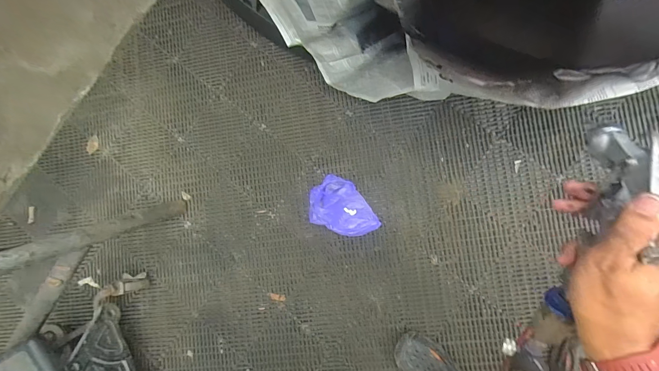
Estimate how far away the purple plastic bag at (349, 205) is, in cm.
96.5
